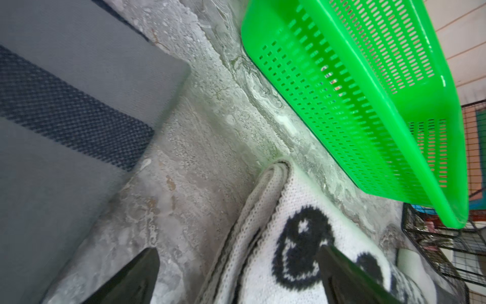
For a straight-on approach to the green basket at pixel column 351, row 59, shift the end effector 7.7 centimetres to the right and 9.0 centimetres up.
The approach-axis offset between the TCP and the green basket is 6.9 centimetres.
